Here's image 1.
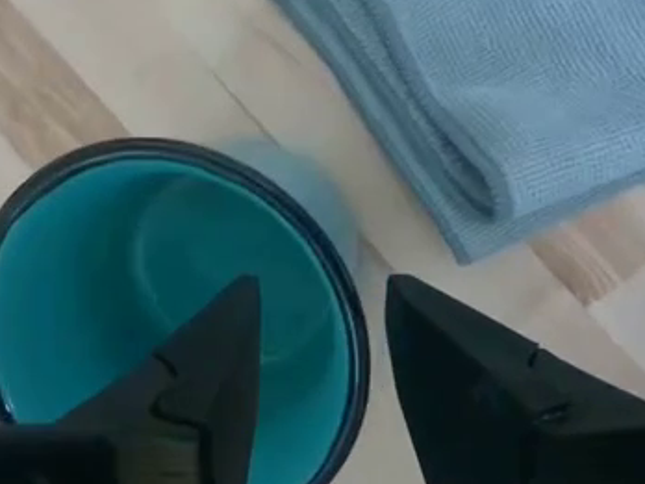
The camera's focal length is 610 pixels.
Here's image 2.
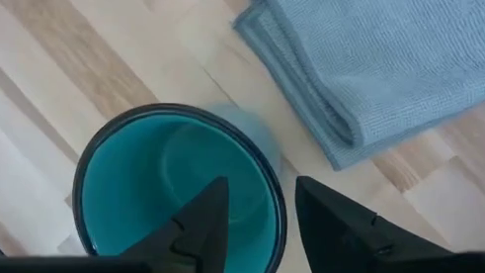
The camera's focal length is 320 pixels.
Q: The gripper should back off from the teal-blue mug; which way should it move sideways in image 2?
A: Right
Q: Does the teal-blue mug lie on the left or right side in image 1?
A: Left
